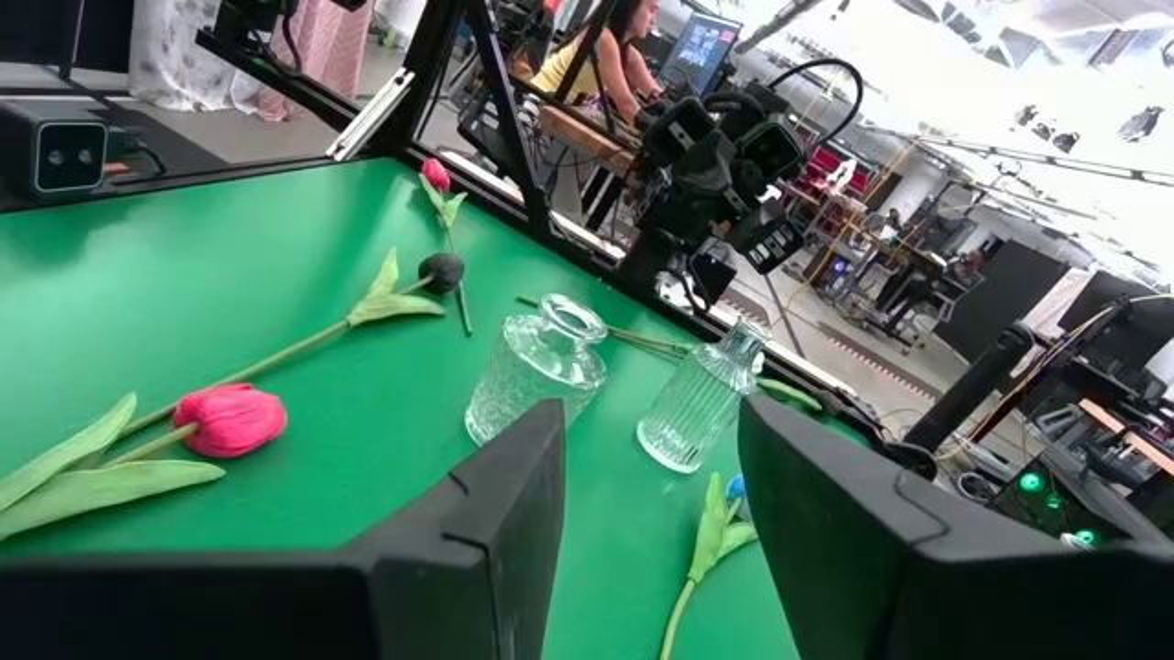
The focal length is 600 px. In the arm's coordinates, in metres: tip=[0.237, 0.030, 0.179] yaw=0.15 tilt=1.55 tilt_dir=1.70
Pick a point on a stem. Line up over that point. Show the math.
Stem: pixel (690, 585)
Spot straight below the gripper: below the image
Error right in the image ≈ 0.158 m
Error up in the image ≈ 0.179 m
Image right, in the arm's axes = (cos(yaw), sin(yaw)) = (cos(0.15), sin(0.15)) = (0.989, 0.149)
Image up, in the arm's axes = (-sin(yaw), cos(yaw)) = (-0.149, 0.989)
Move = error right × image right + error up × image up = 0.158 × (0.989, 0.149) + 0.179 × (-0.149, 0.989) = (0.130, 0.201) m
Goal = tip + move = (0.237, 0.030) + (0.130, 0.201) = (0.367, 0.231) m
Distance to move = √(0.130² + 0.201²) = 0.239 m
Already lined up (within 0.02 m)? 0.239 ≥ 0.02, so no
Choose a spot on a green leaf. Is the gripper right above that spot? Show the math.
Green leaf: pixel (99, 433)
Spot straight below the gripper: below the image
Error right in the image ≈ -0.147 m
Error up in the image ≈ 0.116 m
Image right, in the arm's axes = (cos(yaw), sin(yaw)) = (cos(0.15), sin(0.15)) = (0.989, 0.149)
Image up, in the arm's axes = (-sin(yaw), cos(yaw)) = (-0.149, 0.989)
Move = error right × image right + error up × image up = -0.147 × (0.989, 0.149) + 0.116 × (-0.149, 0.989) = (-0.163, 0.093) m
Goal = tip + move = (0.237, 0.030) + (-0.163, 0.093) = (0.074, 0.123) m
Distance to move = √((-0.163)² + 0.093²) = 0.188 m
Lined up (within 0.02 m)? 0.188 ≥ 0.02, so no
